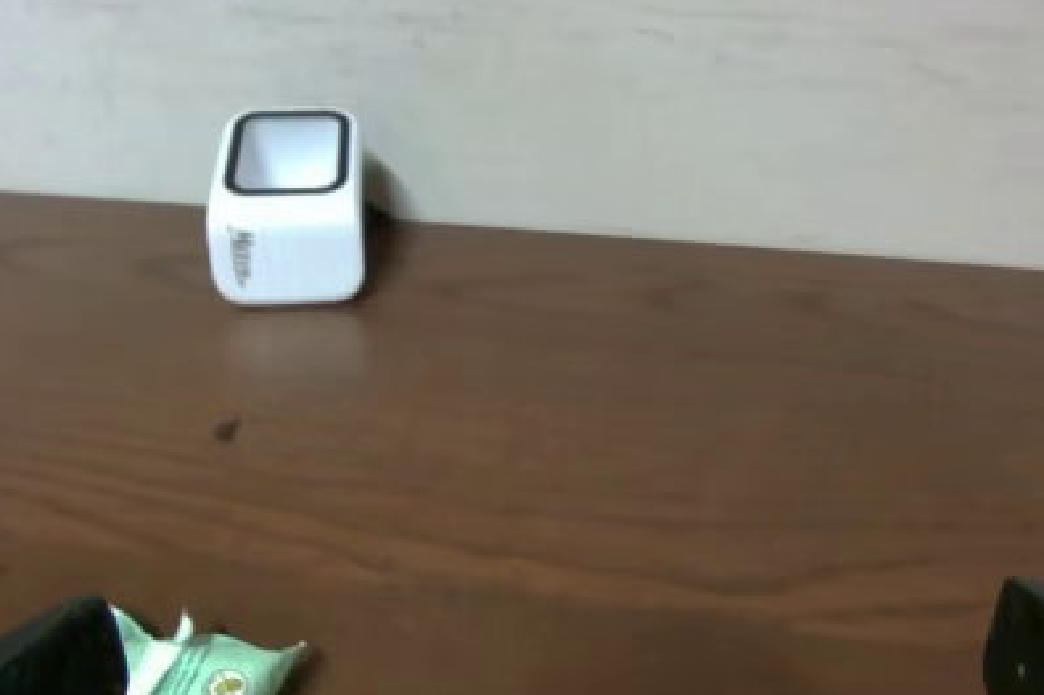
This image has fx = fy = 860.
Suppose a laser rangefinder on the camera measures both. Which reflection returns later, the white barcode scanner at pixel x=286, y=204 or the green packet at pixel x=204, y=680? the white barcode scanner
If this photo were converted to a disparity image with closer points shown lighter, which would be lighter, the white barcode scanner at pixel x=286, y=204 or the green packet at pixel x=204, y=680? the green packet
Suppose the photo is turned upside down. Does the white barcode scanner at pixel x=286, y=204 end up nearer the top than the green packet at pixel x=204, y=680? no
